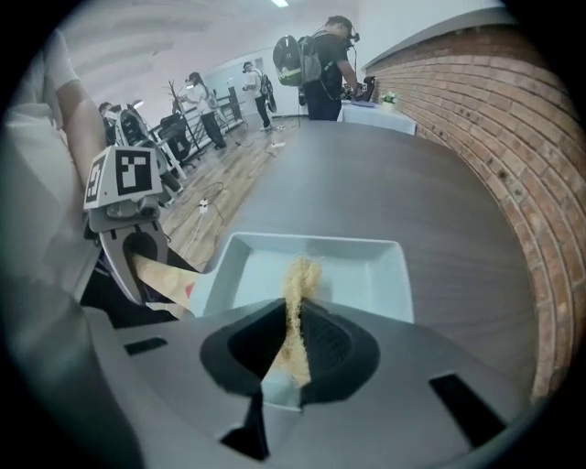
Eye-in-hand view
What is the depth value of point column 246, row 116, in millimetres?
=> The camera is 3598 millimetres from point column 246, row 116.
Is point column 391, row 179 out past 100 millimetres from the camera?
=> Yes
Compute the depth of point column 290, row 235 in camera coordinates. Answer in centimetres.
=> That's 15.2 centimetres.
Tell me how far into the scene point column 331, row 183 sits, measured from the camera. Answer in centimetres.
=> 25.8 centimetres, roughly.
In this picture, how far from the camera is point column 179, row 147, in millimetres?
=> Close to 1823 millimetres.
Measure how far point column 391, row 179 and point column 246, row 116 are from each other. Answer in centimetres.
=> Around 519.8 centimetres, point to point.
